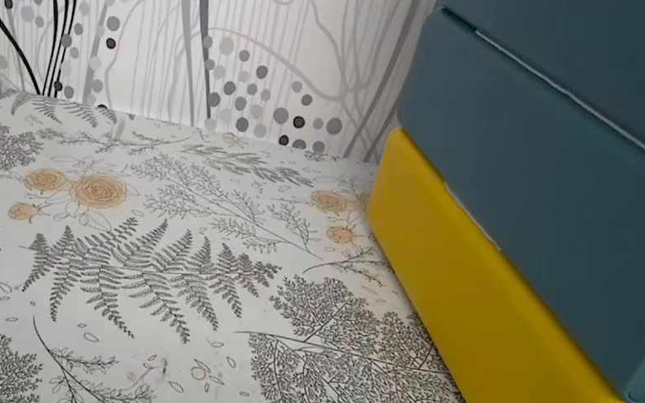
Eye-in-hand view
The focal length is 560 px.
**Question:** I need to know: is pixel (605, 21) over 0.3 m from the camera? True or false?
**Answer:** False.

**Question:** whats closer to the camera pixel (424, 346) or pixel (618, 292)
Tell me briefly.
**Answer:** Pixel (618, 292), it seems.

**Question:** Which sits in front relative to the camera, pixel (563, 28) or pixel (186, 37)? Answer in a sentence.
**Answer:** Pixel (563, 28) is the nearer one.

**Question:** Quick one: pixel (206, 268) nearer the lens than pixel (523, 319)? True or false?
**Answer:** False.

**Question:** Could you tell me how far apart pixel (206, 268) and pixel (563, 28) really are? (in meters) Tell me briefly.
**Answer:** Looks like 0.214 m.

